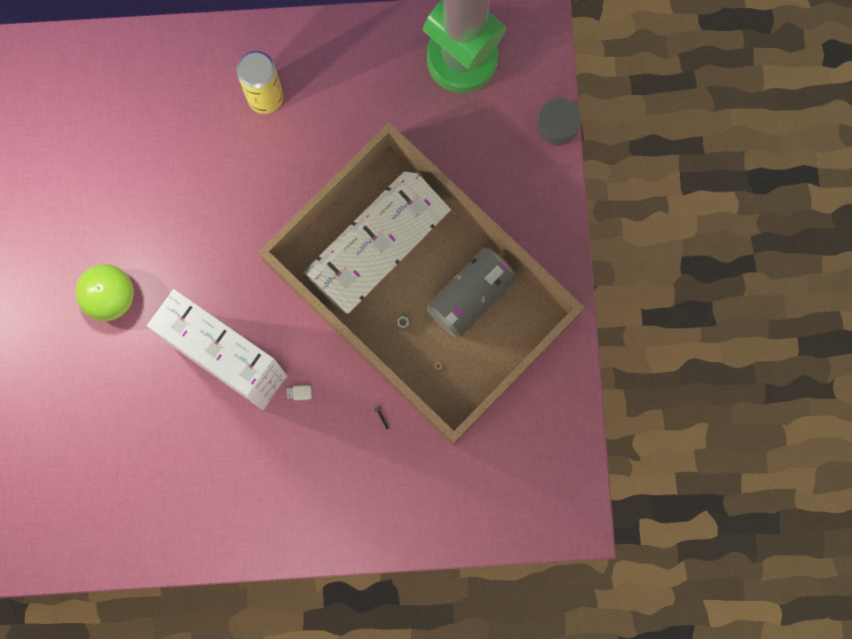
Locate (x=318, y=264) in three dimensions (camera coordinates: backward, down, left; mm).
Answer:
(-2130, -76, 151)

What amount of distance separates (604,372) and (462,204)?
2.613ft

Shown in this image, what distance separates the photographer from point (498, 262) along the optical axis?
2.12 metres

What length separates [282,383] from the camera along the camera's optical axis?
7.109 feet

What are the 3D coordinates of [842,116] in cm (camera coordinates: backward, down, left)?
(-291.6, -38.8, -79.7)

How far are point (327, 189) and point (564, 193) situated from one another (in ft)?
1.14

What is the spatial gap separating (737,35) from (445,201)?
100.5cm

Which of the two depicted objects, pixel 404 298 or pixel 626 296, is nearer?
pixel 404 298

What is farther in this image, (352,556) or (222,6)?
(222,6)

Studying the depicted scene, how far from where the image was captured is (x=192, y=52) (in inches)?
88.19

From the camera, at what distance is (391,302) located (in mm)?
2182

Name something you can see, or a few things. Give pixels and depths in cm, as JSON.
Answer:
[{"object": "plug", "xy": [299, 392], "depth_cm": 215.6}]

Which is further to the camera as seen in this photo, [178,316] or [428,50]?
[428,50]

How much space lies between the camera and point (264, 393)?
2073 millimetres

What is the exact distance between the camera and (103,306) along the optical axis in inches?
83.25

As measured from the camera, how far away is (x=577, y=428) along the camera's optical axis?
215.8cm

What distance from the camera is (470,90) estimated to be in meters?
2.22

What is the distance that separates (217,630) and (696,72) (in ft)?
4.54
